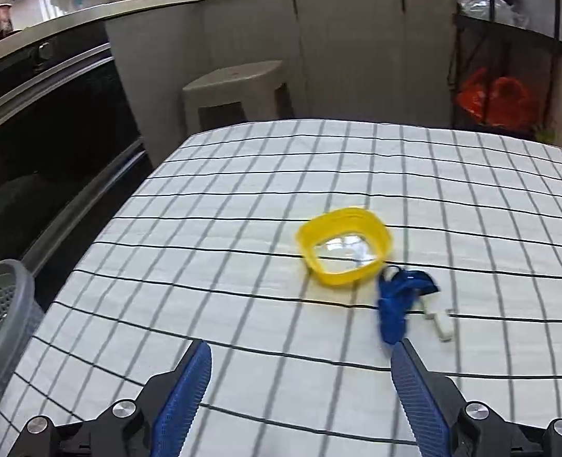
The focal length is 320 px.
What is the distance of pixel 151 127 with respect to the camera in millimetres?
842

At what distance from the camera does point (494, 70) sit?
58.0cm

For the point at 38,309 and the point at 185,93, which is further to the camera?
the point at 185,93

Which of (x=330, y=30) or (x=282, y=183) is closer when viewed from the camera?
(x=282, y=183)

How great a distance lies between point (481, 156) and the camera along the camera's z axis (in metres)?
0.357

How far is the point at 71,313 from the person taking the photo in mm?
266

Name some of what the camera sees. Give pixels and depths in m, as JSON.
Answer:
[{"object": "yellow container", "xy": [344, 246], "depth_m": 0.269}, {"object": "blue scrap", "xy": [396, 304], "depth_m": 0.199}]

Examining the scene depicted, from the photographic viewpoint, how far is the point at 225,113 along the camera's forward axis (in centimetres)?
88.3

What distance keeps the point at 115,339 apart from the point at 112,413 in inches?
7.75

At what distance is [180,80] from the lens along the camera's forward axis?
0.941 meters

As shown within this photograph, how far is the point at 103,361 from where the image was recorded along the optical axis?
217 millimetres

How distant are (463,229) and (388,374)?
0.531 feet

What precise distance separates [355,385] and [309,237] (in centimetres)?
13.3

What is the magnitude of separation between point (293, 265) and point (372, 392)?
0.407 ft

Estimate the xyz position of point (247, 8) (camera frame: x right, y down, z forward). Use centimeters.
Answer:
(-13.1, -78.9, 93.7)

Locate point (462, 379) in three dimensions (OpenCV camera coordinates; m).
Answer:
(0.112, 0.091, 0.159)

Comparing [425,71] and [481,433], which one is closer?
[481,433]

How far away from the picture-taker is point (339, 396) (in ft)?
0.557
